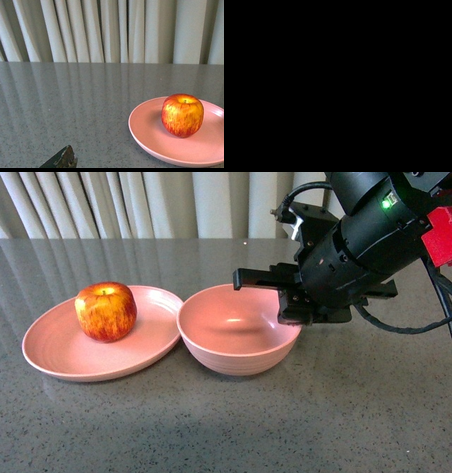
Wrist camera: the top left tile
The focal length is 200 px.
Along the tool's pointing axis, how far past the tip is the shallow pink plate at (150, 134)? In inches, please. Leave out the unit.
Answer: 7.8
